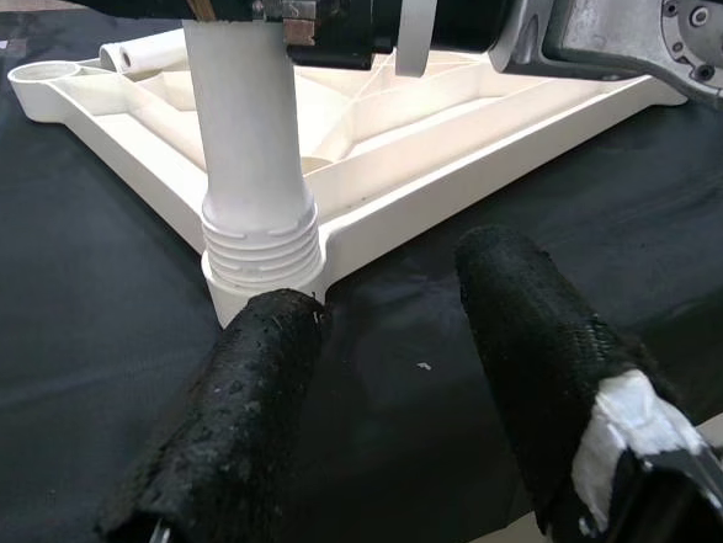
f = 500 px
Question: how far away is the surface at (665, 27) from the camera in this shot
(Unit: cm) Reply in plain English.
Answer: The depth is 13.7 centimetres.

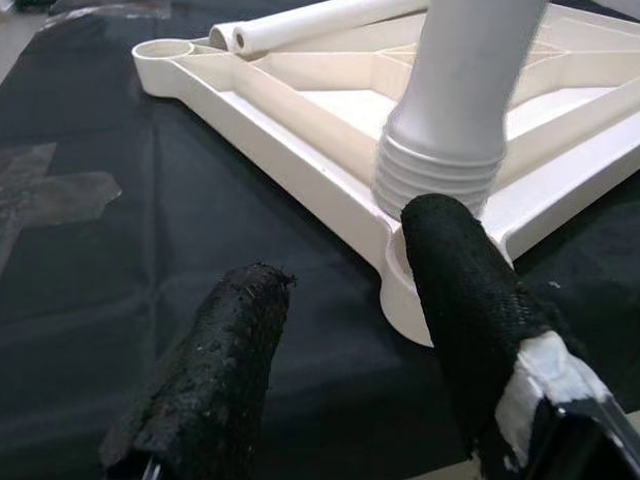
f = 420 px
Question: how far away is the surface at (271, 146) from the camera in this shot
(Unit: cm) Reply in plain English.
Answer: The depth is 25.9 centimetres.

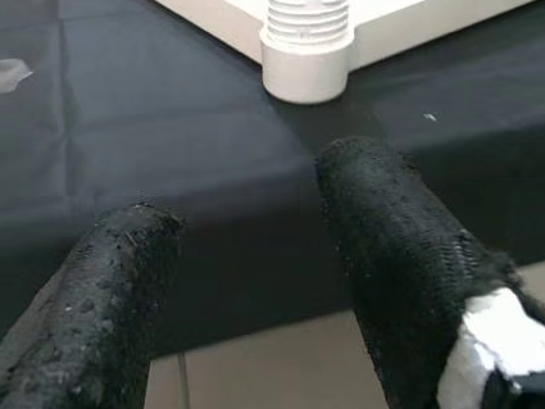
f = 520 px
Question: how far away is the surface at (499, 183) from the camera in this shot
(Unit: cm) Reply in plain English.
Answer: The depth is 31.1 centimetres.

